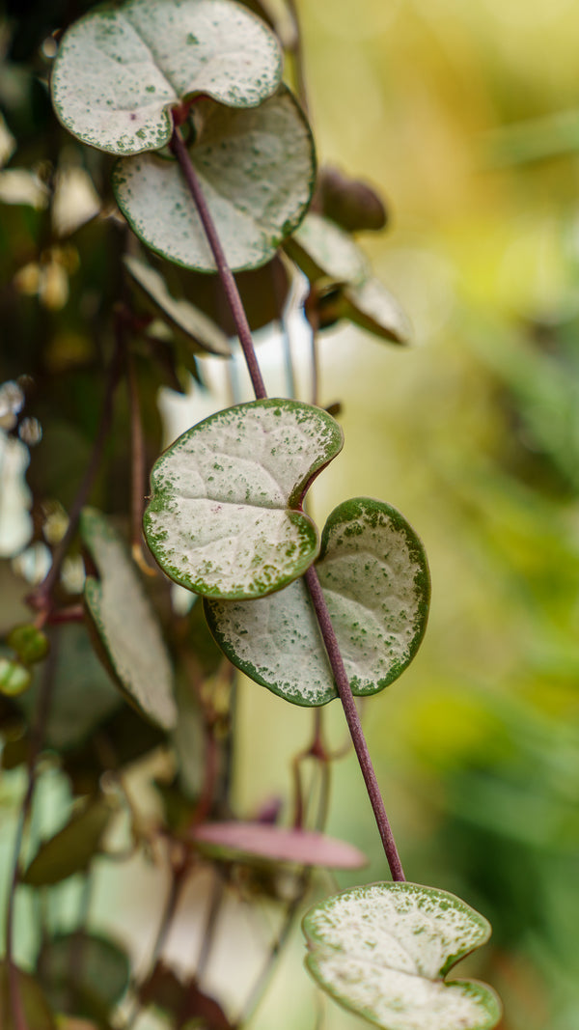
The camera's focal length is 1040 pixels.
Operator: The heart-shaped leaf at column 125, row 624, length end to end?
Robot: About 24 mm.
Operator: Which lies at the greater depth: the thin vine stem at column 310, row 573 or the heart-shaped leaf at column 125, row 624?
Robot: The heart-shaped leaf.
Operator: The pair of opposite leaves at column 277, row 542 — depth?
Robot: About 78 mm.
